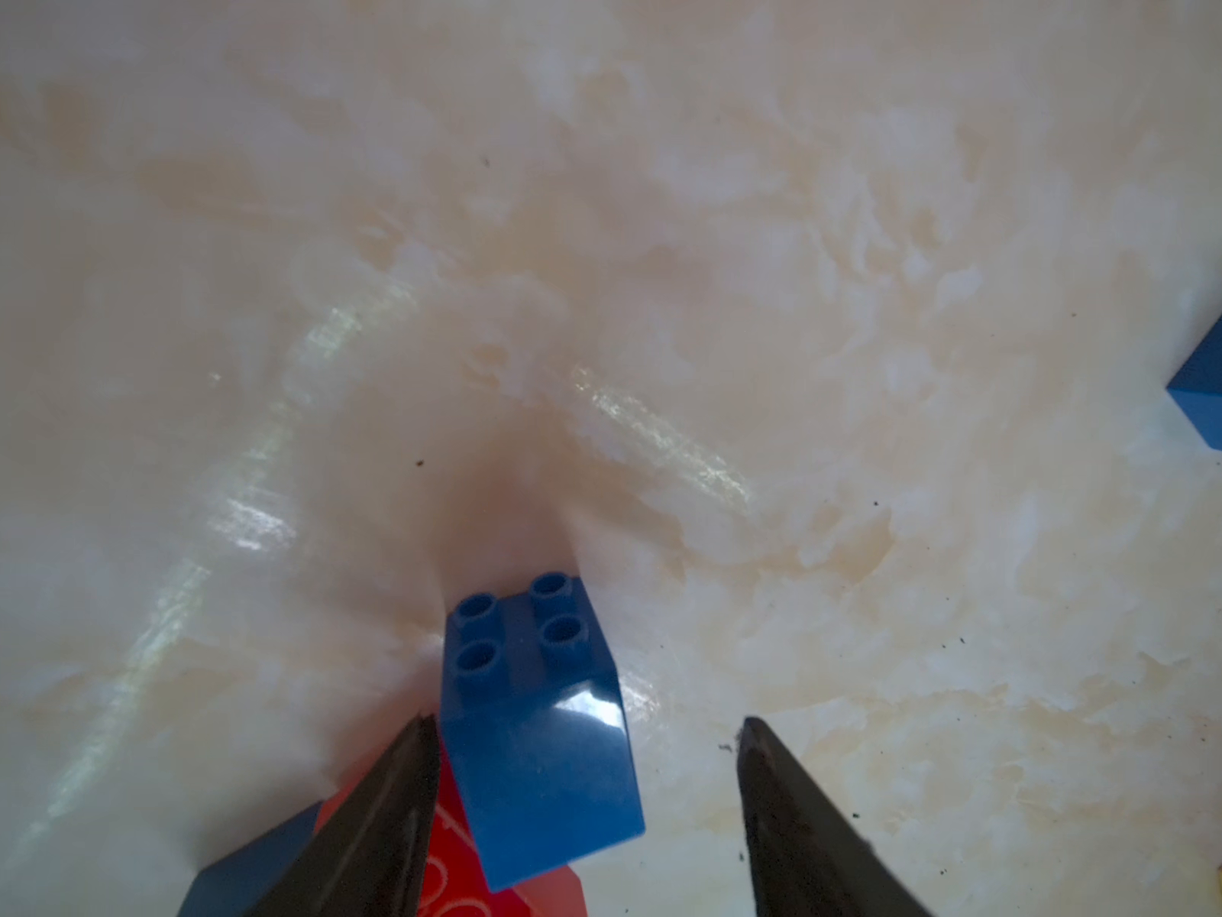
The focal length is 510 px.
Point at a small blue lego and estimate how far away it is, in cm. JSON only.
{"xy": [534, 727], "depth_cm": 9.0}
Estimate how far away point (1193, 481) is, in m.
0.157
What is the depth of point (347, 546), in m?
0.107
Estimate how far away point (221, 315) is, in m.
0.092
